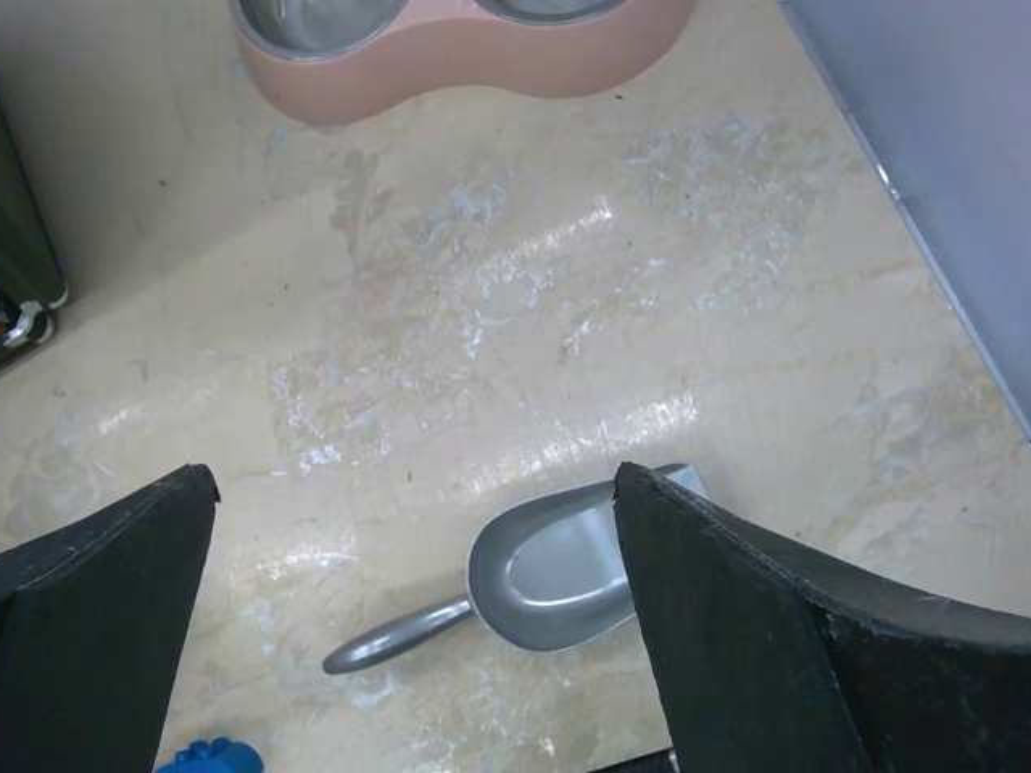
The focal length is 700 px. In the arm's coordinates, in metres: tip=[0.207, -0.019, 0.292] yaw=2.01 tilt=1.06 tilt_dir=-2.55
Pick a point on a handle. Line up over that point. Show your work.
Handle: at (409, 628)
Going straight down, the gripper lands at: (537, 543)
Gap right in the picture ~ -0.070 m
Gap up in the picture ~ -0.047 m
Picture right, in the arm's axes = (cos(yaw), sin(yaw)) = (cos(2.01), sin(2.01)) = (-0.425, 0.905)
Picture up, in the arm's axes = (-sin(yaw), cos(yaw)) = (-0.905, -0.425)
Move = gap right * picture right + gap up * picture up = -0.070 * (-0.425, 0.905) + (-0.047) * (-0.905, -0.425) = (0.072, -0.043) m
Target = tip + move = (0.207, -0.019) + (0.072, -0.043) = (0.279, -0.062) m
Length of the move = sqrt(0.072**2 + (-0.043)**2) = 0.084 m
Lined up to begin with (within 0.02 m)? 0.084 >= 0.02, so no
